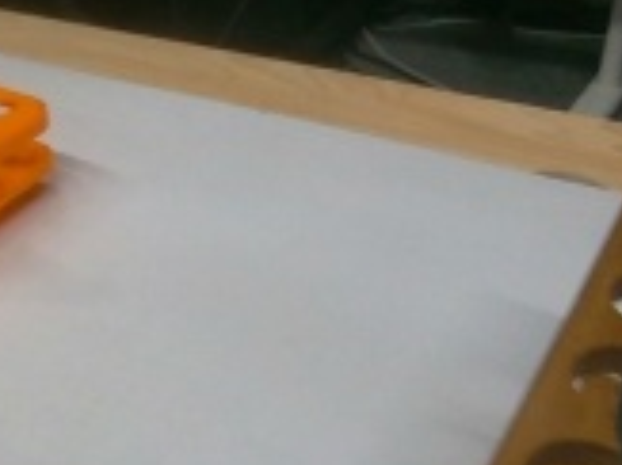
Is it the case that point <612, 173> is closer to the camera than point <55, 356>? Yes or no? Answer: no
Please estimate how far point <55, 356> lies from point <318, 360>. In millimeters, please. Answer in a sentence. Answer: The real-world distance between point <55, 356> and point <318, 360> is approximately 99 mm.
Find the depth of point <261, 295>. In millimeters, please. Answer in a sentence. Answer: Point <261, 295> has a depth from the camera of 334 mm.
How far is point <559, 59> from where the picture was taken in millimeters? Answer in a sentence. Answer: The image puts point <559, 59> at a depth of 1899 mm.
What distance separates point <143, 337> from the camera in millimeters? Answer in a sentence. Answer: Point <143, 337> appears at a camera distance of 315 mm.
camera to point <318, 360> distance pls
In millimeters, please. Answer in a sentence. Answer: From where the picture was taken, point <318, 360> is about 306 mm away.
